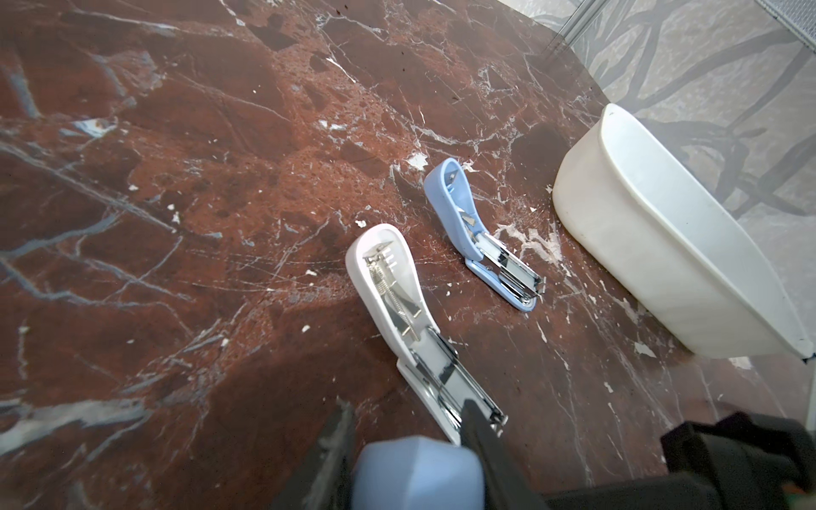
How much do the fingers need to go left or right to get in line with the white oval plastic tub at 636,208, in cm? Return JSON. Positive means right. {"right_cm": 17.6}
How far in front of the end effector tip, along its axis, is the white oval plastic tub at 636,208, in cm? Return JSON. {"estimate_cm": 14.5}
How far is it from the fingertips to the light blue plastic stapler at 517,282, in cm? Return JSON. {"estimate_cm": 12.2}
